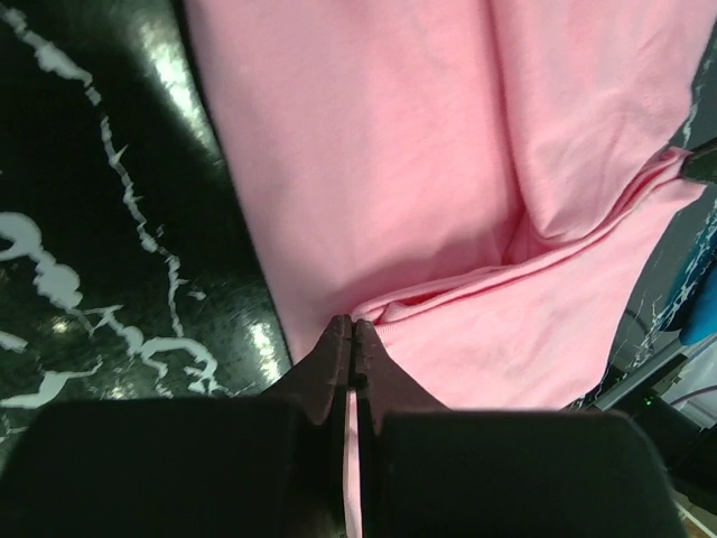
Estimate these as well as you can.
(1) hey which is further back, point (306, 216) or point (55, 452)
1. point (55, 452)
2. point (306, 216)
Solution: 2. point (306, 216)
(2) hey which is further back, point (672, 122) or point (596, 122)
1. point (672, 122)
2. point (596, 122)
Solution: 1. point (672, 122)
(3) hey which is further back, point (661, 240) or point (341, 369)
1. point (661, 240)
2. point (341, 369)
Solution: 1. point (661, 240)
